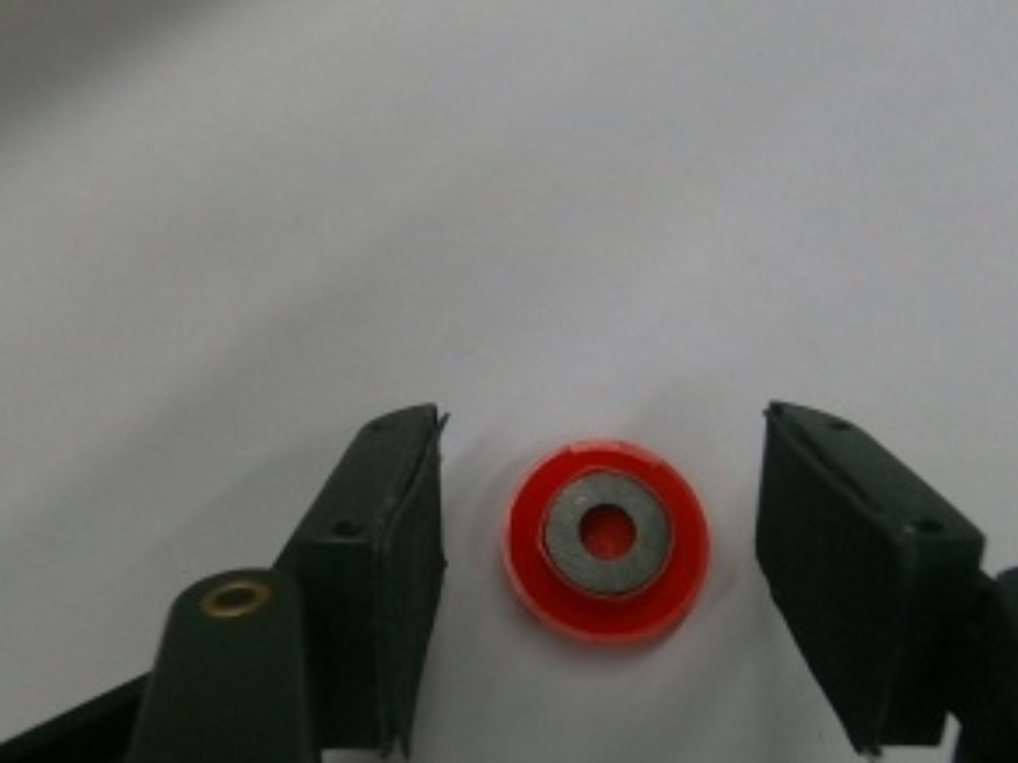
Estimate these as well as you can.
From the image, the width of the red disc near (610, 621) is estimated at 29 mm.
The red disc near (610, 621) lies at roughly 104 mm from the camera.
